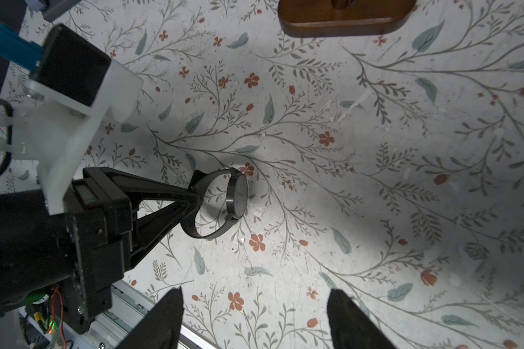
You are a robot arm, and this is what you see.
the watch seen at column 237, row 197 distance from fingertips ... 11 cm
